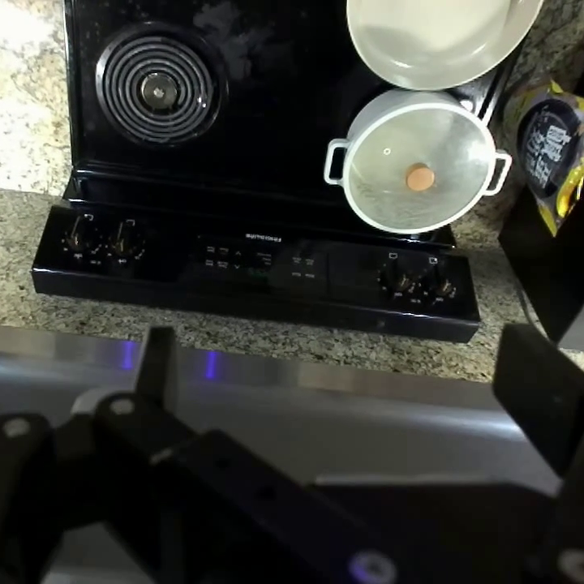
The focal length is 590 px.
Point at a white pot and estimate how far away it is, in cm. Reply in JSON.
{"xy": [411, 102], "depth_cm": 93.1}
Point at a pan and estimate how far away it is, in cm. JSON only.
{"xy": [435, 36], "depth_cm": 94.2}
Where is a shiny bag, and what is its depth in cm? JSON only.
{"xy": [554, 155], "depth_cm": 92.2}
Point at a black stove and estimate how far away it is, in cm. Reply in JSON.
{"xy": [275, 137], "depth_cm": 108.4}
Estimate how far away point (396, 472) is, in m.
0.38
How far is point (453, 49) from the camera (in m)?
0.94
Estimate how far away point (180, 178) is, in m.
1.13
